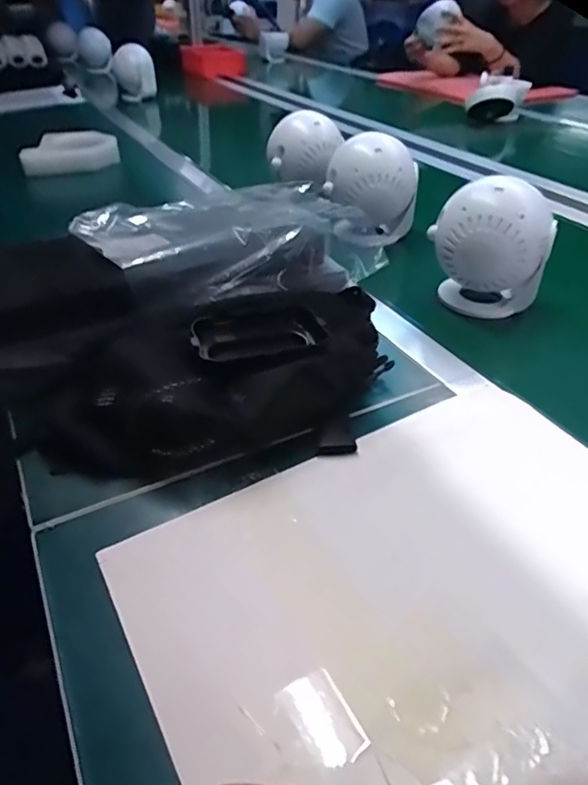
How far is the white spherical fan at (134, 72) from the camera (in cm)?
148.7
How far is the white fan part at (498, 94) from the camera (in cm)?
130.9
